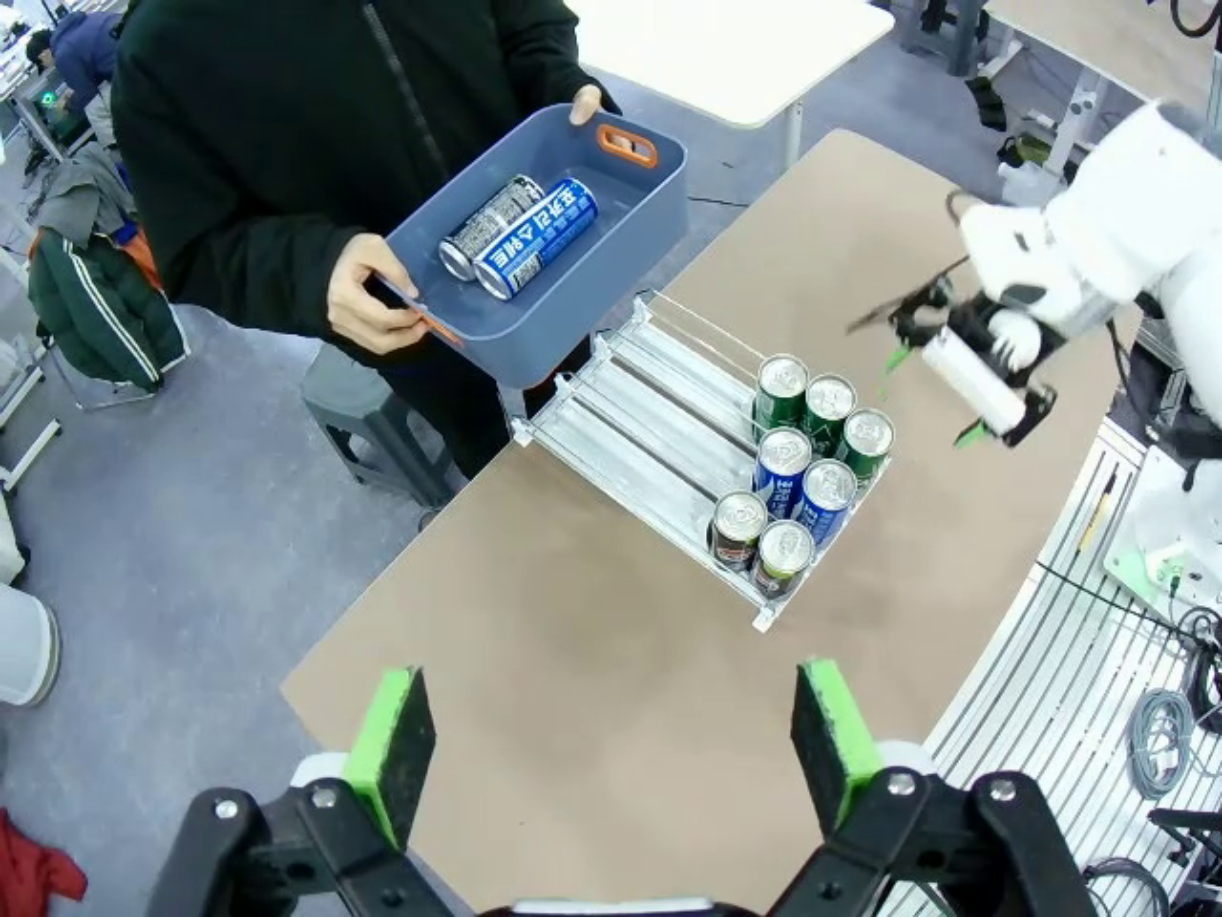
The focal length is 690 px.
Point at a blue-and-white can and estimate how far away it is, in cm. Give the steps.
Location: (783, 463)
Endpoints: (757, 465), (803, 479)
Size in pixels = sqrt((803 - 757)**2 + (479 - 465)**2) = 48 px
True size ~ 4.6 cm
Depth = focal length * true size / size in pixels = 690 * 4.6 / 48 = 66.1 cm
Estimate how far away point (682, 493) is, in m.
0.784
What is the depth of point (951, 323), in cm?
40.8
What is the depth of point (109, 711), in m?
1.606
